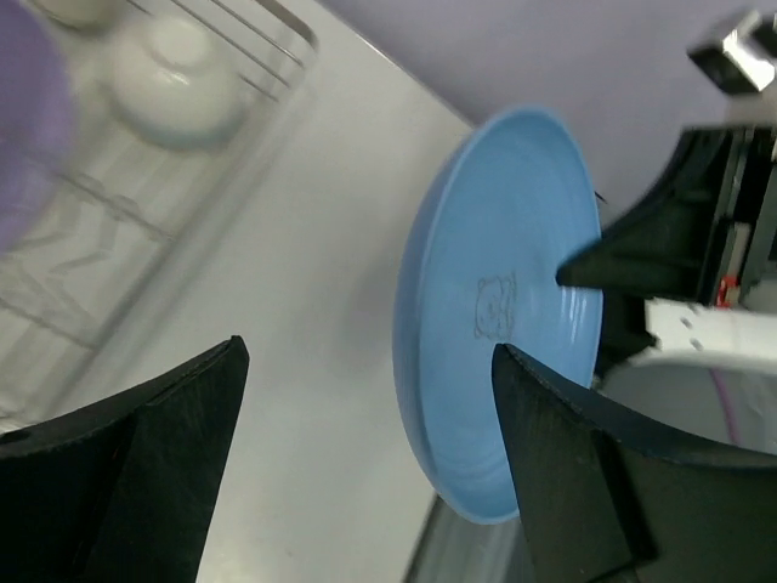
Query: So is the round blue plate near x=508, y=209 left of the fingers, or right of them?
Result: Easy: right.
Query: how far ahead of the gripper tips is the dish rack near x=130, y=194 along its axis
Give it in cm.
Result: Close to 25.2 centimeters.
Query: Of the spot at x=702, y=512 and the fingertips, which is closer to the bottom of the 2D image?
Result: The spot at x=702, y=512 is nearer the bottom of the 2D image than the fingertips.
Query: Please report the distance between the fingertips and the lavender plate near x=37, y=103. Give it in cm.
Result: I'd put it at 35.5 centimeters.
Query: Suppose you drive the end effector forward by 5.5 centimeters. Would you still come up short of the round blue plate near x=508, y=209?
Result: Yes.
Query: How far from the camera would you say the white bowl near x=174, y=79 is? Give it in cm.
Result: It's about 38.6 centimeters away.
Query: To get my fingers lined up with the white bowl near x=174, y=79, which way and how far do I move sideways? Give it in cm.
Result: Roughly 17.2 centimeters left for the white bowl near x=174, y=79.
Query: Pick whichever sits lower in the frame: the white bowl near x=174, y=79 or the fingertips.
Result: The fingertips are lower in the frame.
